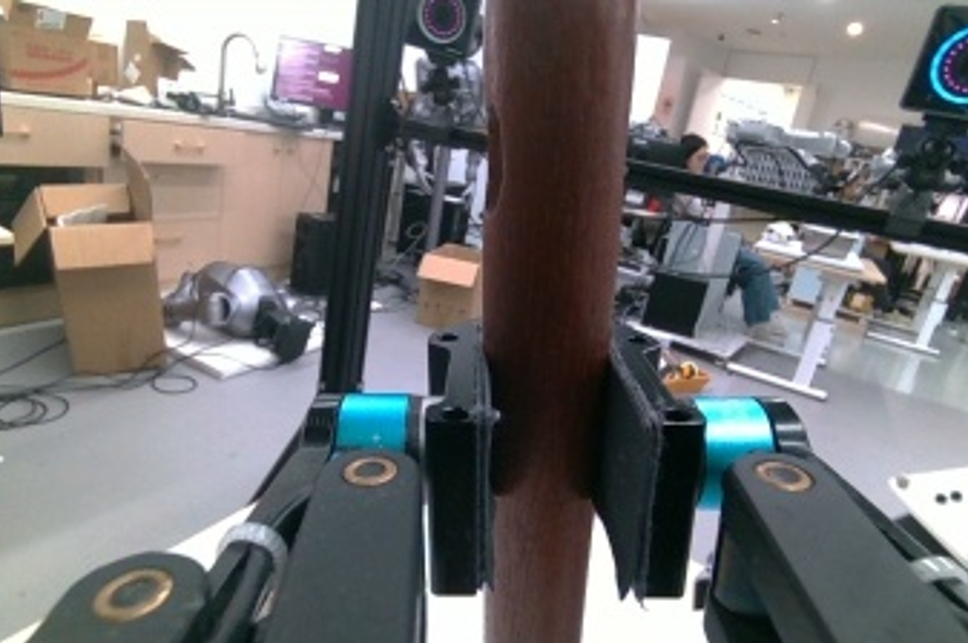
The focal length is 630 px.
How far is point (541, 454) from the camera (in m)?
0.093
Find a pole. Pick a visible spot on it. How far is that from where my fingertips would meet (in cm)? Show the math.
Where the fingertips would meet: at (530, 385), depth ≈ 11.4 cm
Pole: at (558, 41), depth ≈ 7.8 cm
Forward = object depth - fingertip depth = 7.8 - 11.4 = -3.6 cm
Right of the fingertips ≈ 0.1 cm
Down from the fingertips ≈ -4.5 cm
Total distance = √(forward² + right² + down²) = √((-3.6)² + 0.1² + (-4.5)²) = 5.8 cm
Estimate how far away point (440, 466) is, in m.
0.078
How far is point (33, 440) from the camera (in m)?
1.663
